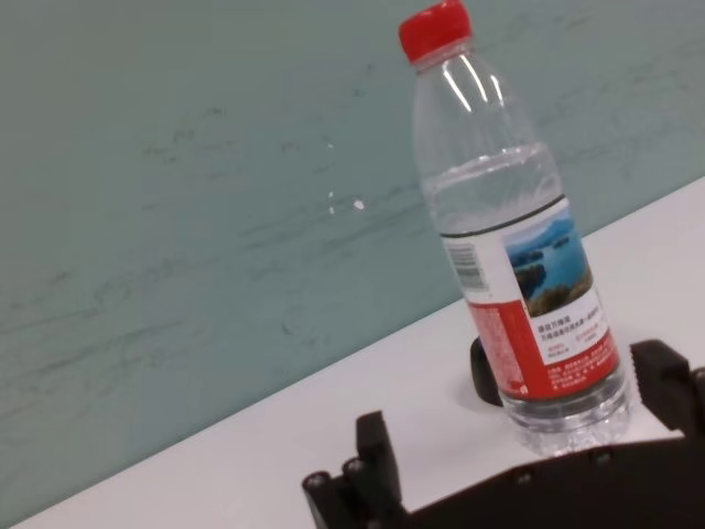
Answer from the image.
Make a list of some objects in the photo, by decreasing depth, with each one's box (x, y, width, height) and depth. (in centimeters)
- black plastic object: [470, 337, 32, 70]; 41.5 cm
- clear plastic water bottle: [399, 0, 231, 455]; 30.0 cm

